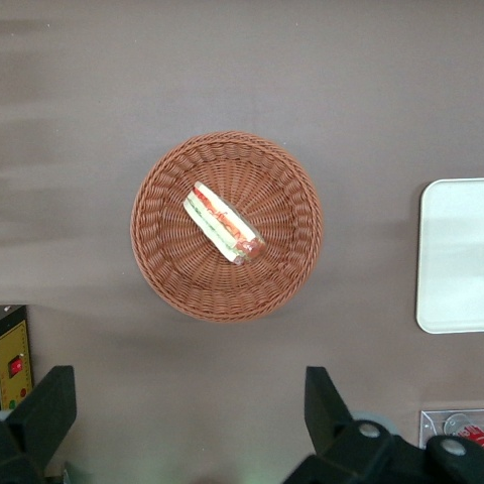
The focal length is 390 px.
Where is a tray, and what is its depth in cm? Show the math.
Pixel: (472, 253)
Endpoints: (478, 178), (478, 331)
Apparent size = 331 - 178 = 153 px
Real size: about 25.3 cm
Depth = focal length * real size / apparent size = 390 * 25.3 / 153 = 64.5 cm
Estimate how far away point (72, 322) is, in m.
0.642
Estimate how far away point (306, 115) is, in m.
0.599
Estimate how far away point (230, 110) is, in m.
0.595
